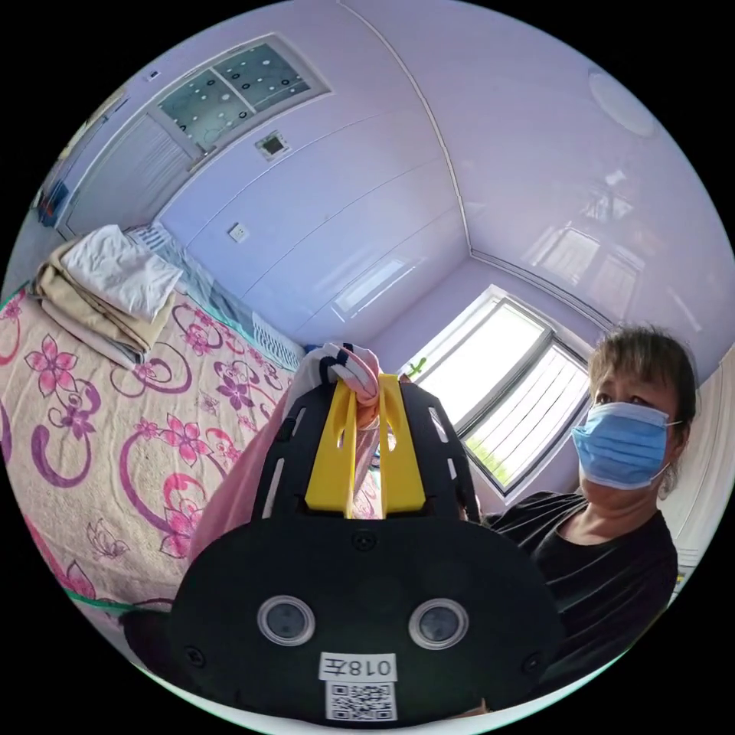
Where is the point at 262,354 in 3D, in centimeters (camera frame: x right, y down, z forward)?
(-61.4, -11.5, 114.4)

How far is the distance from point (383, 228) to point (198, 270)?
1464 millimetres

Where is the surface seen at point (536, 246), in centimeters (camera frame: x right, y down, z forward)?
(156.8, -121.1, 145.6)

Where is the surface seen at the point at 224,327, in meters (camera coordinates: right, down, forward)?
(-0.721, -0.236, 0.918)

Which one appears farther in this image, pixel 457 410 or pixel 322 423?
pixel 457 410

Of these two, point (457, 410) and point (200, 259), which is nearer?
point (200, 259)

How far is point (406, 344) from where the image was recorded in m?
2.32

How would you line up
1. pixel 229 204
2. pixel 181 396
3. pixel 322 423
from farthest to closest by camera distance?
pixel 229 204 > pixel 181 396 > pixel 322 423

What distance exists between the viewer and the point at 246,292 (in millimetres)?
1418

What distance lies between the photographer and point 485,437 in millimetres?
1820

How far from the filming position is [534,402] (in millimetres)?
1736

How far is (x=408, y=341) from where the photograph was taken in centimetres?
232.6

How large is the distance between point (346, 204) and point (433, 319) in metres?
1.48

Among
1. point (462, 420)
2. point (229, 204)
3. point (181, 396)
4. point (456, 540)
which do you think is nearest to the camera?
point (456, 540)

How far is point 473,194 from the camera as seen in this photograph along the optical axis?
151.1 cm

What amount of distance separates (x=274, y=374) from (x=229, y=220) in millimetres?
1097

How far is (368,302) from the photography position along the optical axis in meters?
2.14

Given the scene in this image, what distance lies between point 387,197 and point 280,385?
165.5cm

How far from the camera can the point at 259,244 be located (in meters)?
1.25

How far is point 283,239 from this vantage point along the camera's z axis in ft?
4.30

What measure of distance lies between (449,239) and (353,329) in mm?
1489

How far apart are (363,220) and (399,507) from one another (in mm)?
1922

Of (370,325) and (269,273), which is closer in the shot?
(269,273)
